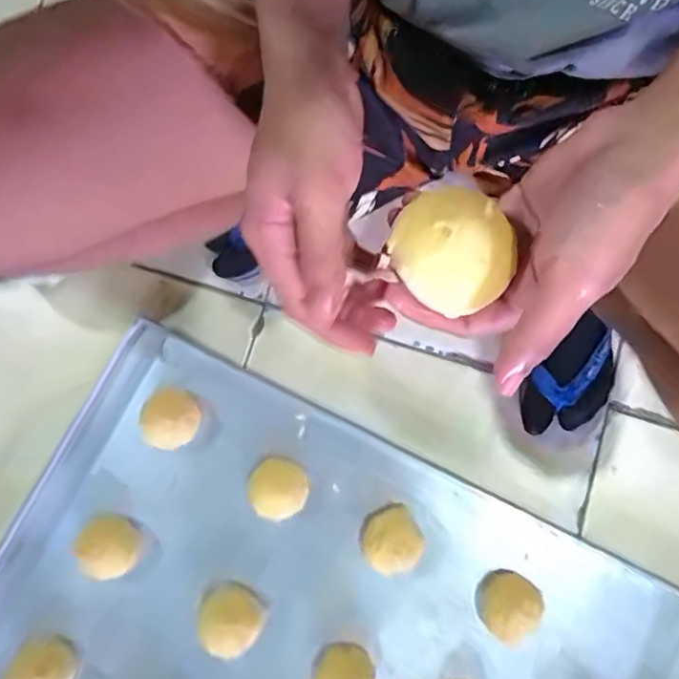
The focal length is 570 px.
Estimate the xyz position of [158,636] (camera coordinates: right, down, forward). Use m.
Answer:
(-0.183, 0.304, 0.660)

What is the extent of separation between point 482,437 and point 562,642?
0.220 m

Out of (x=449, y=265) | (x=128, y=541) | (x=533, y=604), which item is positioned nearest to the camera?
(x=449, y=265)

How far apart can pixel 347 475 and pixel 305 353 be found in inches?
5.52

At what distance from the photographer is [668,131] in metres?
0.212

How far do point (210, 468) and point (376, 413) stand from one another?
193mm

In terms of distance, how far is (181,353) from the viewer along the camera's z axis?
0.675 m

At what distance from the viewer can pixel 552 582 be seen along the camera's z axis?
0.614m

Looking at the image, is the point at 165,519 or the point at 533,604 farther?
the point at 165,519

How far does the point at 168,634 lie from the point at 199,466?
0.553ft

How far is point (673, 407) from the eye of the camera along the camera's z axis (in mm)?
368

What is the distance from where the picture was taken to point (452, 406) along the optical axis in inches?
24.73

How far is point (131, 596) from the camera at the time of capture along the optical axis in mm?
670

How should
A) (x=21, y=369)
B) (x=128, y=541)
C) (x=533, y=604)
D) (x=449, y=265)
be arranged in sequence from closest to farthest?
(x=449, y=265) < (x=533, y=604) < (x=128, y=541) < (x=21, y=369)

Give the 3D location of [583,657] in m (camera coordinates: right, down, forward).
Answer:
(0.258, 0.328, 0.610)

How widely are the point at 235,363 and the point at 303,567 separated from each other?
23.0 centimetres

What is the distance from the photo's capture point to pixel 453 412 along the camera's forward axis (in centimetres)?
62.8

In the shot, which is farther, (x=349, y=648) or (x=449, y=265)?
(x=349, y=648)

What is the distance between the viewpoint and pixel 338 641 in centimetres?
63.8

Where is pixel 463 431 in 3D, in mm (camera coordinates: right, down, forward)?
(139, 98, 629)

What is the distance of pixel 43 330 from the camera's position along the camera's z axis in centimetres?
70.6

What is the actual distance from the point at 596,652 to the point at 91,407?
0.602 m

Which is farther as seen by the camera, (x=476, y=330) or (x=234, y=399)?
(x=234, y=399)
